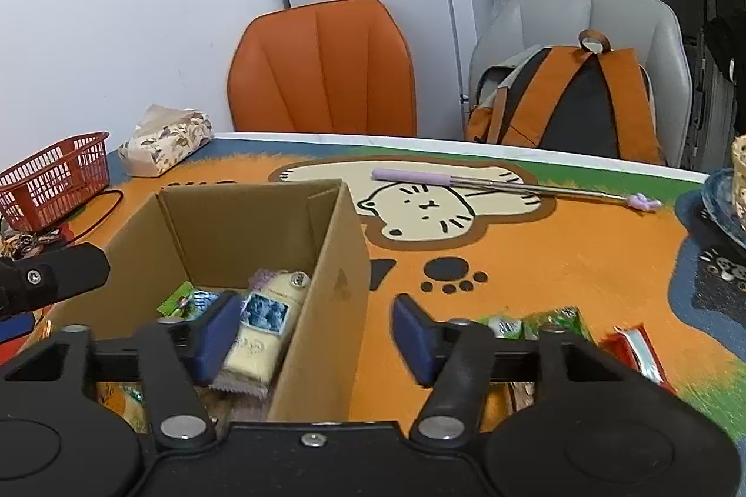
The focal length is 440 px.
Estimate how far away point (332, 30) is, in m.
1.09
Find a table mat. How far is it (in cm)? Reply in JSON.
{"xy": [566, 254], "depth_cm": 32.1}
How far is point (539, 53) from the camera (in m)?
0.74
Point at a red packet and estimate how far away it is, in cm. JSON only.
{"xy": [640, 352], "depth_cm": 20.1}
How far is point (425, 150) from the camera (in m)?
0.54
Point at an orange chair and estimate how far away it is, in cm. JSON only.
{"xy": [325, 66], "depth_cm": 112.4}
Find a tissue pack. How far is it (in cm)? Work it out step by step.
Location: (169, 140)
Opposite edges: (144, 112), (180, 162)
Size in the image = √((180 − 144)² + (162 − 112)²) = 62 px
Real size ≈ 9.6 cm
Depth = focal length × real size / size in the image = 440 × 9.6 / 62 = 68.1 cm
